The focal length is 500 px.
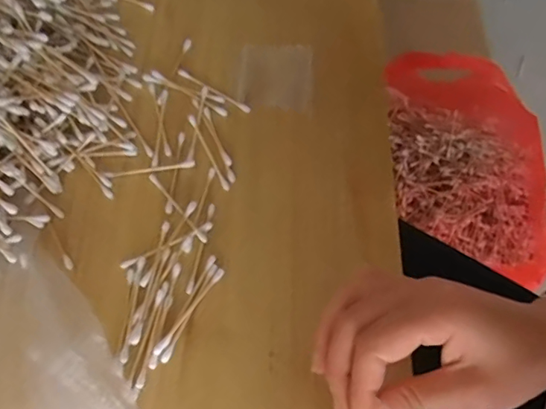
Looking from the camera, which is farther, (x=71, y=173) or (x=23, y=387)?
(x=71, y=173)

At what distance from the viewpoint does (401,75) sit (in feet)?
2.597

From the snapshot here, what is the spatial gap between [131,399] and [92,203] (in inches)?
5.79

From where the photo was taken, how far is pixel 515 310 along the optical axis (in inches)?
10.44

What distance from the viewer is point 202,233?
37.1 centimetres

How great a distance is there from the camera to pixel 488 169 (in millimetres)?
749

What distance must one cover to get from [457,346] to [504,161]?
58.2cm

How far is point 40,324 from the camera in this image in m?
0.322

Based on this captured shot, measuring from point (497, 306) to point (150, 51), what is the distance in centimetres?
34.8

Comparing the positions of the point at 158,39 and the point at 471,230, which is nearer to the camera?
the point at 158,39

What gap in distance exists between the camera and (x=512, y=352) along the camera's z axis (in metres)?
0.244

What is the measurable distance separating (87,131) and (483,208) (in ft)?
1.940

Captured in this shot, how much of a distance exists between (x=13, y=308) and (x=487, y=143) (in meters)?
0.677

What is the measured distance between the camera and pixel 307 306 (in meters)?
0.365

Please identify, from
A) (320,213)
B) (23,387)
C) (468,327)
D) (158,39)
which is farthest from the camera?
(158,39)

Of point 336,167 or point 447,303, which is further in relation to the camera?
point 336,167

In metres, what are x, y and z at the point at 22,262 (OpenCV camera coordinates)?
(-0.170, 0.040, 0.341)

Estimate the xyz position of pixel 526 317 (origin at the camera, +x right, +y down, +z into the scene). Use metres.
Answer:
(0.131, 0.059, 0.260)

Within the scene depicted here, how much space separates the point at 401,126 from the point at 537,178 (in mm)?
221

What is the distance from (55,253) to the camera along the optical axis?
14.00 inches

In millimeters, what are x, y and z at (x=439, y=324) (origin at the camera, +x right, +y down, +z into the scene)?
(80, 58, 242)

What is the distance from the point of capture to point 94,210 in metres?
0.378

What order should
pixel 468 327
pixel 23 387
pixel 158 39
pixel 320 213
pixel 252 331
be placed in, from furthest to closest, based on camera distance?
1. pixel 158 39
2. pixel 320 213
3. pixel 252 331
4. pixel 23 387
5. pixel 468 327
